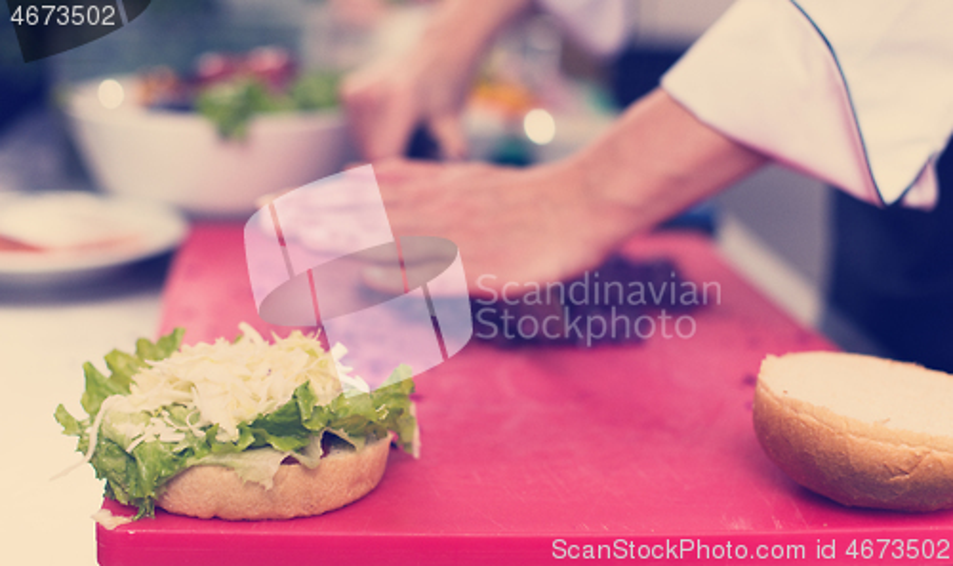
The white bowl vs the toasted bun at (284, 490), which is nearer the lens?
The toasted bun.
Can u tell how long the white bowl is
8.2 inches.
How much does the toasted bun at (284, 490) measure along its longest side?
4.3 inches.
Between the toasted bun at (284, 490) and the white bowl at (202, 151), how far is it?
16.5 inches.
